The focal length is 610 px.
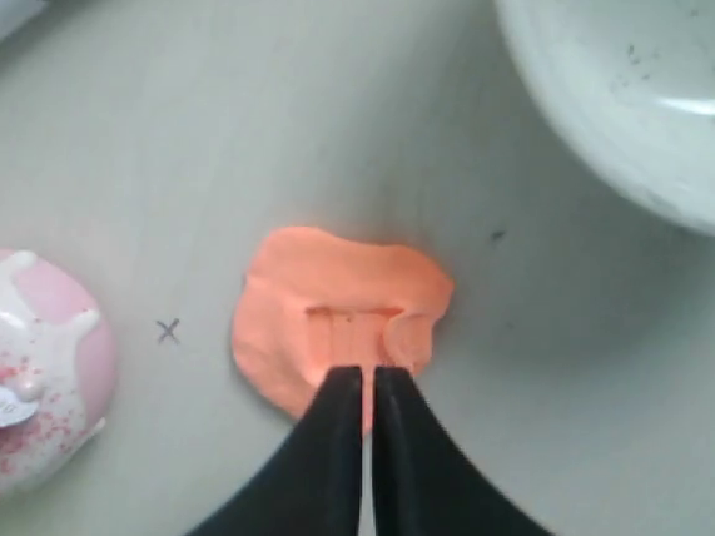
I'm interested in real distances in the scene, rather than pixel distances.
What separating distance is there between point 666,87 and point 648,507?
5.36 inches

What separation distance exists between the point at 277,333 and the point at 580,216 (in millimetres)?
98

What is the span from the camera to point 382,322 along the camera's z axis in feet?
0.609

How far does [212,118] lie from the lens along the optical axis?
179 mm

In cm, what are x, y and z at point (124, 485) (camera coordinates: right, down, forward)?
(-7.9, 7.4, 21.6)

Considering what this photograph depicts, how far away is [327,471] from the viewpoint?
0.081m

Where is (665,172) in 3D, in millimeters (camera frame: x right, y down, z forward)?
(68, -21, 135)

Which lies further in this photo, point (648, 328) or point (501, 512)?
point (648, 328)

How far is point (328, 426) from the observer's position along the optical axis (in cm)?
9.2

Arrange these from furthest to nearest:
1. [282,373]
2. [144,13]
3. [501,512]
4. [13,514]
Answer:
[13,514], [282,373], [144,13], [501,512]

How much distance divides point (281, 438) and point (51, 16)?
0.474 ft

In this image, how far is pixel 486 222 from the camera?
0.601ft

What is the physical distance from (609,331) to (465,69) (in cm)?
9.1

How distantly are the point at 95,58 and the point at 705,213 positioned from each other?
0.529ft

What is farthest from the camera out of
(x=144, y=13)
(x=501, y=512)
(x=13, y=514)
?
(x=13, y=514)

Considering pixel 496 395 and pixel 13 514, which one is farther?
pixel 13 514

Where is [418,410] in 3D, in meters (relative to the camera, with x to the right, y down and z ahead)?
(0.010, 0.022, 0.098)

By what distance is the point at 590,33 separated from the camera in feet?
0.517

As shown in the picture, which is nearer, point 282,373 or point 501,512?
point 501,512

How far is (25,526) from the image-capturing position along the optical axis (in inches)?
8.79

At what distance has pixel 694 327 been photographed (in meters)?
0.189

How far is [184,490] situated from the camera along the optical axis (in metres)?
0.216

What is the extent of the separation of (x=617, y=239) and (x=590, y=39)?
59 millimetres
